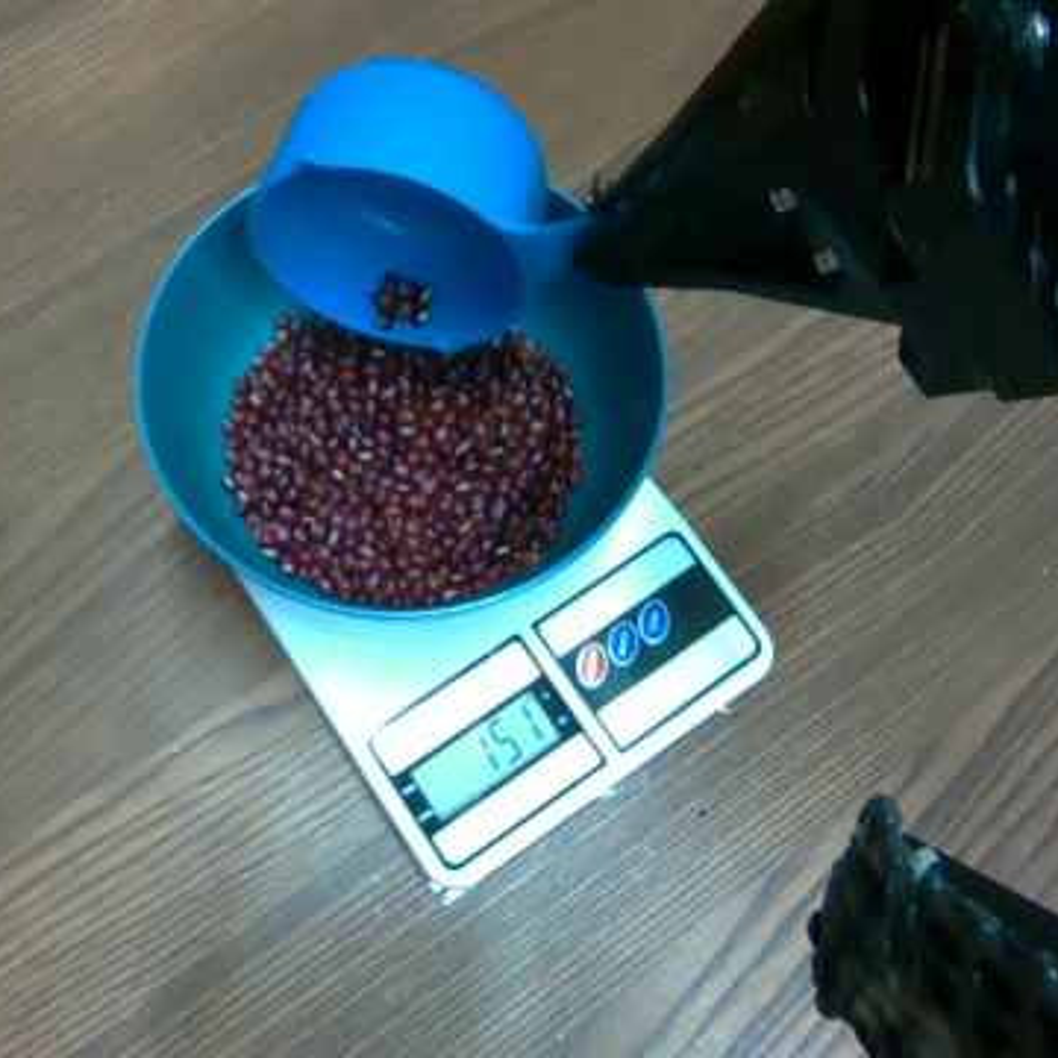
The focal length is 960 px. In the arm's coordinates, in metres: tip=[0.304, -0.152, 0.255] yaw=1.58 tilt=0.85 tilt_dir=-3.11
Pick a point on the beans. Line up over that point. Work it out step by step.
Beans: at (401, 474)
Where the gripper would land: (403, 908)
Offset right in the picture ≈ -0.001 m
Offset up in the picture ≈ 0.141 m
Picture right, in the arm's axes = (cos(yaw), sin(yaw)) = (cos(1.58), sin(1.58)) = (-0.009, 1.000)
Picture up, in the arm's axes = (-sin(yaw), cos(yaw)) = (-1.000, -0.009)
Move = offset right × picture right + offset up × picture up = -0.001 × (-0.009, 1.000) + 0.141 × (-1.000, -0.009) = (-0.141, -0.002) m
Goal = tip + move = (0.304, -0.152) + (-0.141, -0.002) = (0.163, -0.154) m
Length of the move = √((-0.141)² + (-0.002)²) = 0.141 m
Lined up before moving (within 0.02 m)? 0.141 ≥ 0.02, so no
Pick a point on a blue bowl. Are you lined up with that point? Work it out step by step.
Blue bowl: at (186, 412)
Where the gripper would land: (403, 908)
Offset right in the picture ≈ -0.074 m
Offset up in the picture ≈ 0.157 m
Picture right, in the arm's axes = (cos(yaw), sin(yaw)) = (cos(1.58), sin(1.58)) = (-0.009, 1.000)
Picture up, in the arm's axes = (-sin(yaw), cos(yaw)) = (-1.000, -0.009)
Move = offset right × picture right + offset up × picture up = -0.074 × (-0.009, 1.000) + 0.157 × (-1.000, -0.009) = (-0.156, -0.075) m
Goal = tip + move = (0.304, -0.152) + (-0.156, -0.075) = (0.148, -0.227) m
Length of the move = √((-0.156)² + (-0.075)²) = 0.173 m
Lined up (within 0.02 m)? 0.173 ≥ 0.02, so no
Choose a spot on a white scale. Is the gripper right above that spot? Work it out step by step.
White scale: at (639, 650)
Where the gripper would land: (403, 908)
Offset right in the picture ≈ 0.087 m
Offset up in the picture ≈ 0.088 m
Picture right, in the arm's axes = (cos(yaw), sin(yaw)) = (cos(1.58), sin(1.58)) = (-0.009, 1.000)
Picture up, in the arm's axes = (-sin(yaw), cos(yaw)) = (-1.000, -0.009)
Move = offset right × picture right + offset up × picture up = 0.087 × (-0.009, 1.000) + 0.088 × (-1.000, -0.009) = (-0.089, 0.086) m
Goal = tip + move = (0.304, -0.152) + (-0.089, 0.086) = (0.215, -0.066) m
Length of the move = √((-0.089)² + 0.086²) = 0.124 m
Lined up (within 0.02 m)? 0.124 ≥ 0.02, so no
